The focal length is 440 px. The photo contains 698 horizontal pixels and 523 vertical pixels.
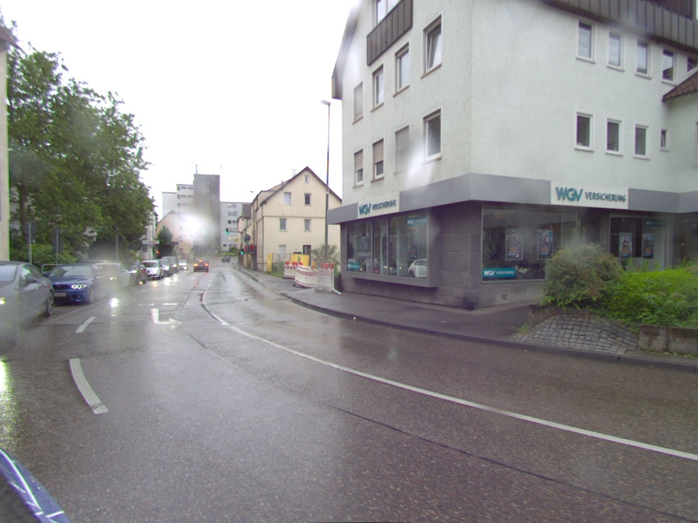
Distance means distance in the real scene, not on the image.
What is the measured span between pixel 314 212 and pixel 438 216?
37602 millimetres

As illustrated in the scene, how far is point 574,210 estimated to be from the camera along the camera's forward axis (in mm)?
13409

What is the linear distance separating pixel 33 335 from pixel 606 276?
38.2 ft

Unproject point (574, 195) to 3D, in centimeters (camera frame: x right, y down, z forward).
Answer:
(644, -182, 1217)

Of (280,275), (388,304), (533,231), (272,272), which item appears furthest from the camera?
(272,272)

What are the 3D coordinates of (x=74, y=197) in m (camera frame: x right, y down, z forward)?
(-18.45, -4.19, 30.04)

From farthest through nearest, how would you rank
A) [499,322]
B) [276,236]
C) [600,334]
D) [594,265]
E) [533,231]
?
[276,236] > [533,231] > [499,322] > [594,265] > [600,334]

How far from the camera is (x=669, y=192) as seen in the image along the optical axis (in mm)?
13942

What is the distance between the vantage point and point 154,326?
10.9m

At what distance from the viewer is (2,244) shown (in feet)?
69.3

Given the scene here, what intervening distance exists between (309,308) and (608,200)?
10.1 metres

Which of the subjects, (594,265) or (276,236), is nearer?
(594,265)

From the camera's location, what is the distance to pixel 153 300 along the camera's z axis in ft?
61.6

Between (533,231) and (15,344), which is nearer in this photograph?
(15,344)

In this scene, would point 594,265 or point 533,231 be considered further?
point 533,231

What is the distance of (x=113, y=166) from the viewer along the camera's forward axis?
32.6 m

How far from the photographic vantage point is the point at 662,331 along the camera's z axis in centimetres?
697

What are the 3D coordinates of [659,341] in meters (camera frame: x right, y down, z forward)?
(5.10, 1.28, 6.97)

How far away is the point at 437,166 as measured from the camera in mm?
13284

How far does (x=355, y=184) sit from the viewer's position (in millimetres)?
19348

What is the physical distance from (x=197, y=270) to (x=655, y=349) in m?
53.8

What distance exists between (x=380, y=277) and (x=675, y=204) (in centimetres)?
1028

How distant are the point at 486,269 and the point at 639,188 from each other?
734 cm
